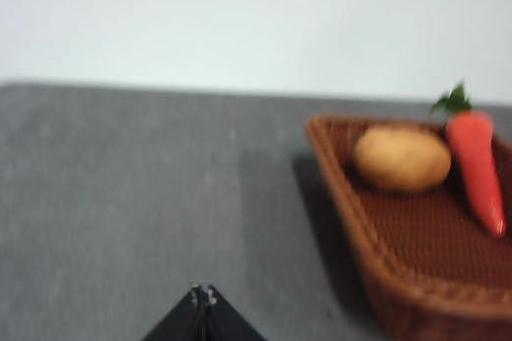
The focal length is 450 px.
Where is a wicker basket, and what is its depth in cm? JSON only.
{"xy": [420, 253], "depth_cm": 34.6}
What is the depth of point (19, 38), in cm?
68.0
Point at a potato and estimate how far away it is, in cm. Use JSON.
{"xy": [405, 160], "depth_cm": 39.6}
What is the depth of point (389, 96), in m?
0.723
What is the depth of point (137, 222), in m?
0.376
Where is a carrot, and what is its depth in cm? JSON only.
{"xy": [469, 128], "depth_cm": 42.3}
